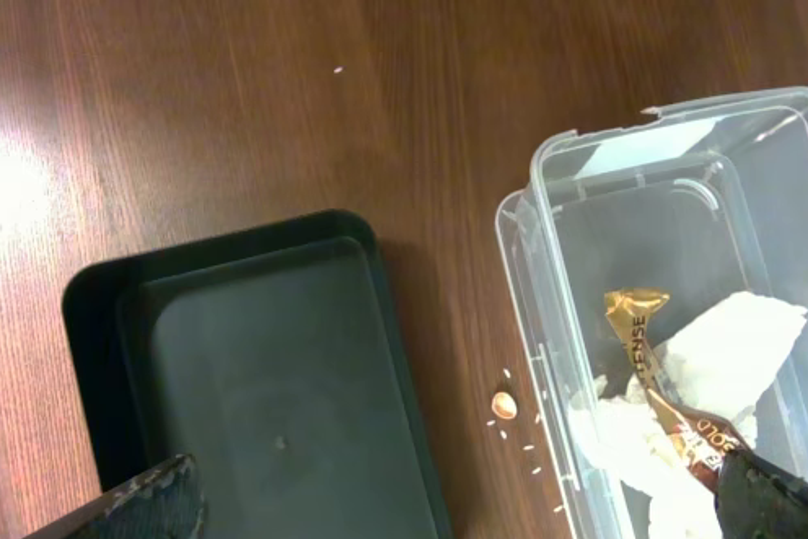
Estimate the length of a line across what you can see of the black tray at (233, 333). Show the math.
Actual size ≈ 19.1 cm
Edges: (98, 465), (413, 393)
Apparent size = sqrt((413 - 98)^2 + (465 - 393)^2) = 323 px
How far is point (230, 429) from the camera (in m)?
0.35
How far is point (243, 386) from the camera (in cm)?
35.0
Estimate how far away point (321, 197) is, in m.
0.37
